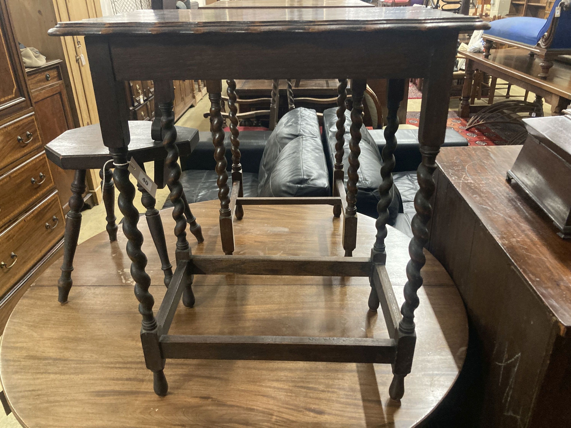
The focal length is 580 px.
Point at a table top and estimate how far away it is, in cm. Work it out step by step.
Location: (270, 21)
Edges: (51, 31), (483, 21)
Apparent size = √((483 - 51)² + (31 - 21)²) = 432 px
Actual size ≈ 59.1 cm
Depth = focal length · actual size / apparent size = 580 · 59.1 / 432 = 79.3 cm
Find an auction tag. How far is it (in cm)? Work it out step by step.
Location: (142, 177)
Edges: (129, 161), (155, 194)
Apparent size = √((155 - 129)² + (194 - 161)²) = 42 px
Actual size ≈ 7.5 cm
Depth = focal length · actual size / apparent size = 580 · 7.5 / 42 = 103.6 cm
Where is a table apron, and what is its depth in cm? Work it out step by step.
Location: (269, 56)
Edges: (86, 42), (454, 39)
Apparent size = √((454 - 86)² + (42 - 39)²) = 368 px
Actual size ≈ 52.1 cm
Depth = focal length · actual size / apparent size = 580 · 52.1 / 368 = 82.1 cm
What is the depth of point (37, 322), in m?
1.150
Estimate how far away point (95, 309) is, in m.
1.185
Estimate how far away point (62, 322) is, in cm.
114.8
